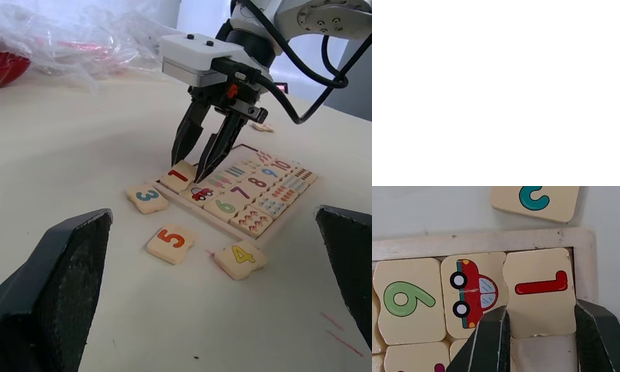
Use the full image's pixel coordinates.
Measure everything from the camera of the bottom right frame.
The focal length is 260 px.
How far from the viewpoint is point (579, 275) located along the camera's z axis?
10.4 cm

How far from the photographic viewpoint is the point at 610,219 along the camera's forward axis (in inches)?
4.12

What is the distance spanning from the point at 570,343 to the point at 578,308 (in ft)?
0.073

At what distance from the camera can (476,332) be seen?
78mm

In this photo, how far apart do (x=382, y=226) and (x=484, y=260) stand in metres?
0.045

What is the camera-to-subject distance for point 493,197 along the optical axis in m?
0.105

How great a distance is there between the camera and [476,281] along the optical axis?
0.345 feet

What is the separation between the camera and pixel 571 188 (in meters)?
0.102

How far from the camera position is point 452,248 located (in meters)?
0.107

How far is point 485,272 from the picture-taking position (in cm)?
10.5

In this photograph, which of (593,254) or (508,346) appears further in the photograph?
(593,254)

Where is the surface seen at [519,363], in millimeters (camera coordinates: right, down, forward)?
(10, 37, 107)

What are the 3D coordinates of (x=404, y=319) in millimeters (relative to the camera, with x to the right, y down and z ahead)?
(-38, 17, 108)

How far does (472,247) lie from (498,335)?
44mm

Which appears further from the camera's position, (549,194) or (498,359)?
(549,194)

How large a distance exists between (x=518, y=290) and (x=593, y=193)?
0.051 meters
